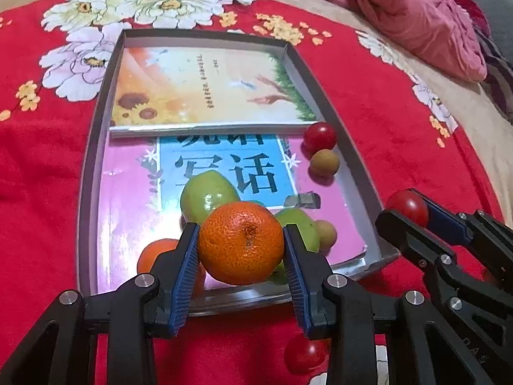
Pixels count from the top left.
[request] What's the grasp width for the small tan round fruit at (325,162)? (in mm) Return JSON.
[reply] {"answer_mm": 28}
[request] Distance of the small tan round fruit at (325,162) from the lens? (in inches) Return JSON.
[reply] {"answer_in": 9.0}
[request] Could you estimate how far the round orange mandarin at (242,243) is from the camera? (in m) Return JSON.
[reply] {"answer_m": 0.100}
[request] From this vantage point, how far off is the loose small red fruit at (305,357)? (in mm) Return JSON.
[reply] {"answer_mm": 137}
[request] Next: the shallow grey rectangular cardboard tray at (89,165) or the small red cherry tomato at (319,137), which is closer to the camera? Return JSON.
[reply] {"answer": "shallow grey rectangular cardboard tray"}
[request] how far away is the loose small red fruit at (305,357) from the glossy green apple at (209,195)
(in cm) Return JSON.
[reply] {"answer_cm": 12.9}
